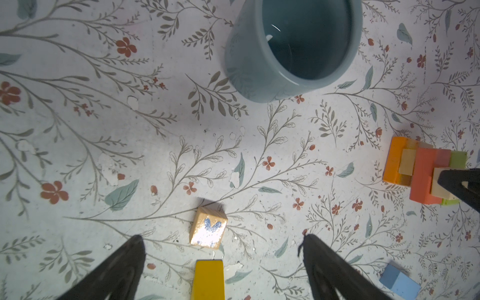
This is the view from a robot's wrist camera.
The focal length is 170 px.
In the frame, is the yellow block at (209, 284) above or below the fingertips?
Below
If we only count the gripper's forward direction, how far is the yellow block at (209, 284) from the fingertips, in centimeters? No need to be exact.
3
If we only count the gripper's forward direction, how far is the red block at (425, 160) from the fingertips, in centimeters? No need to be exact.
10
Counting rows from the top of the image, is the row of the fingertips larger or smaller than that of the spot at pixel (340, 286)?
Smaller
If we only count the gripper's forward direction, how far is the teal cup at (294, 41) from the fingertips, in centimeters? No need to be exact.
12
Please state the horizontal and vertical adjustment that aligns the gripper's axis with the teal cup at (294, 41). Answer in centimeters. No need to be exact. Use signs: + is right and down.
7, -10
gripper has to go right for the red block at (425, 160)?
Yes
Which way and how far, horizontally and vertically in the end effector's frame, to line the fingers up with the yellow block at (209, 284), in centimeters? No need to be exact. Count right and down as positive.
-2, 10
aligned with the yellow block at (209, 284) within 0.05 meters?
No
